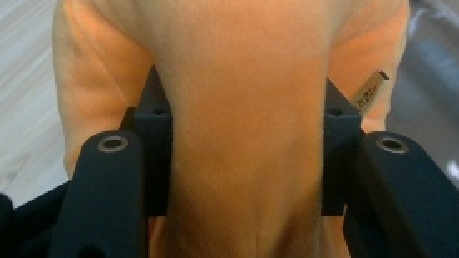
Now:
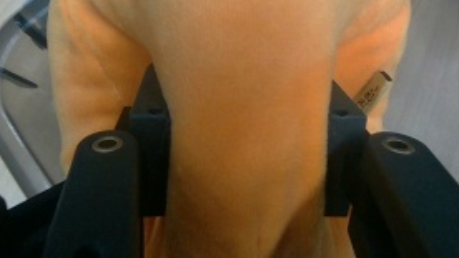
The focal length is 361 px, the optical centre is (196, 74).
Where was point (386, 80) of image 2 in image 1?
moved
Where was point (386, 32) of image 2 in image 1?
moved
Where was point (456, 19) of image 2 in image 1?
out of view
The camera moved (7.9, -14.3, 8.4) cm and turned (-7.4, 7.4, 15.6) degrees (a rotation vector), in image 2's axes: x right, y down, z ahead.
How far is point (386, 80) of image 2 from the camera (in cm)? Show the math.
Match in image 1: it moved, so can't triangulate
Depth by eye: about 11.2 cm
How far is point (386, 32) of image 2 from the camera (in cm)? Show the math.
Match in image 1: it moved, so can't triangulate
Depth by eye: about 10.4 cm
